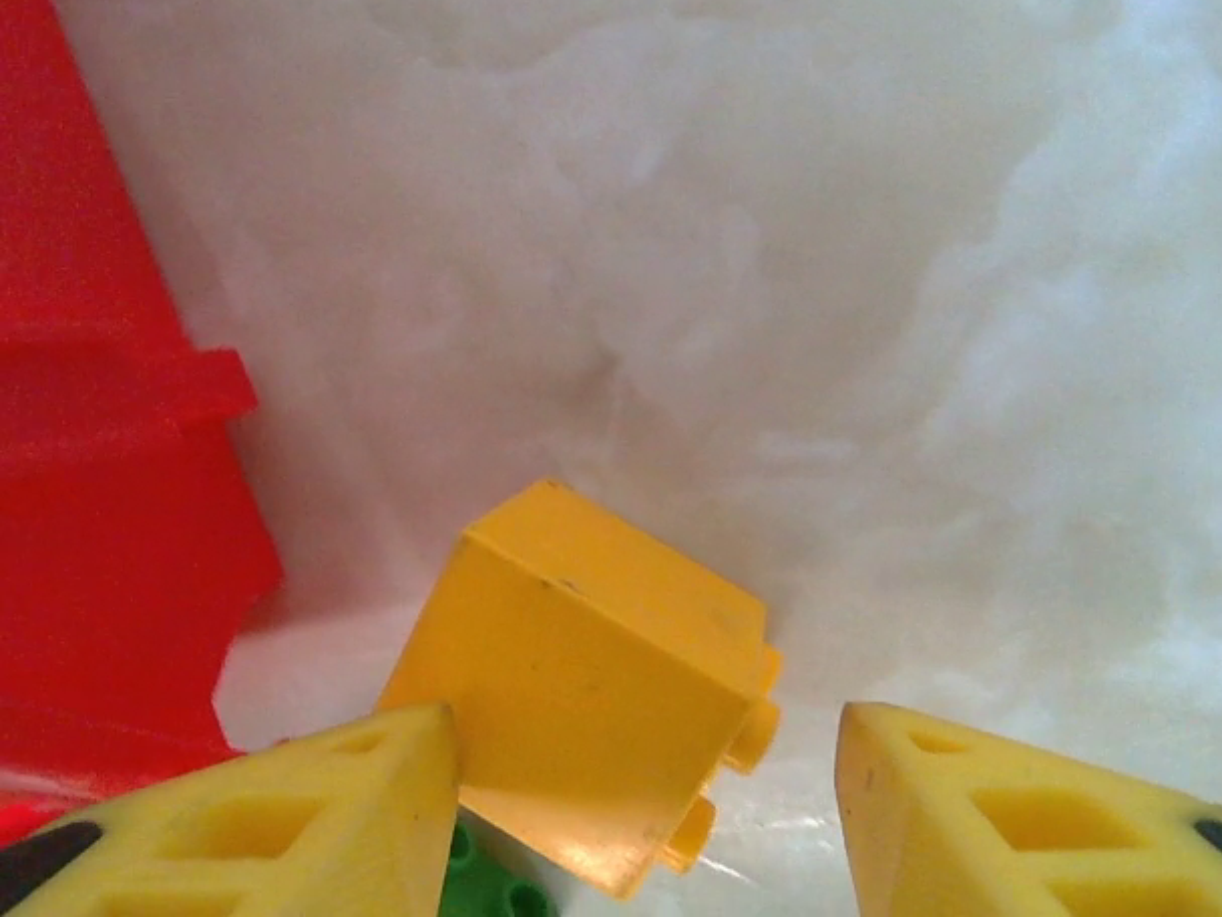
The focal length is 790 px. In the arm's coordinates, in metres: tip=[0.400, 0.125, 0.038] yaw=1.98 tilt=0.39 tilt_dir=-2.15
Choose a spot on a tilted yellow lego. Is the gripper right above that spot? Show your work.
Tilted yellow lego: pixel (585, 684)
Going straight down, the gripper lands at: (648, 741)
Error right in the image: about -0.006 m
Error up in the image: about 0.008 m
Image right, in the arm's axes = (cos(yaw), sin(yaw)) = (cos(1.98), sin(1.98)) = (-0.398, 0.917)
Image up, in the arm's axes = (-sin(yaw), cos(yaw)) = (-0.917, -0.398)
Move = error right * image right + error up * image up = -0.006 * (-0.398, 0.917) + 0.008 * (-0.917, -0.398) = (-0.005, -0.009) m
Target = tip + move = (0.400, 0.125) + (-0.005, -0.009) = (0.395, 0.116) m
Length of the move = sqrt((-0.005)^2 + (-0.009)^2) = 0.010 m
Lined up (within 0.02 m)? 0.010 < 0.02, so yes
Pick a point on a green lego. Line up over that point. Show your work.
Green lego: pixel (483, 881)
Going straight down, the gripper lands at: (648, 741)
Error right in the image: about -0.032 m
Error up in the image: about -0.038 m
Image right, in the arm's axes = (cos(yaw), sin(yaw)) = (cos(1.98), sin(1.98)) = (-0.398, 0.917)
Image up, in the arm's axes = (-sin(yaw), cos(yaw)) = (-0.917, -0.398)
Move = error right * image right + error up * image up = -0.032 * (-0.398, 0.917) + (-0.038) * (-0.917, -0.398) = (0.048, -0.014) m
Target = tip + move = (0.400, 0.125) + (0.048, -0.014) = (0.448, 0.111) m
Length of the move = sqrt(0.048^2 + (-0.014)^2) = 0.050 m
Already lined up (within 0.02 m)? 0.050 >= 0.02, so no
